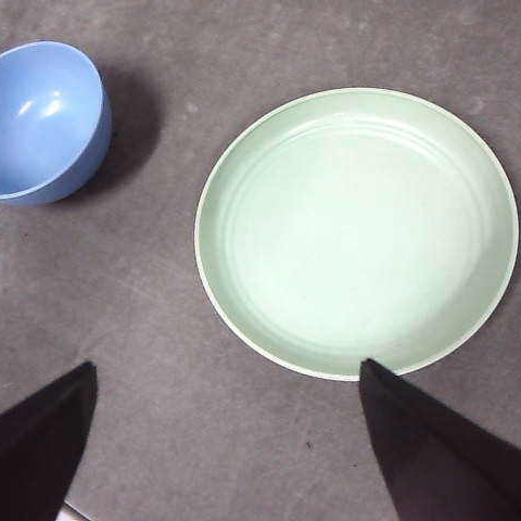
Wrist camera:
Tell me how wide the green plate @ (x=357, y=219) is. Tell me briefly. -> Just about 200 millimeters.
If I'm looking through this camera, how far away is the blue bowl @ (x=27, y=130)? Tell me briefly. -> 421 millimeters.
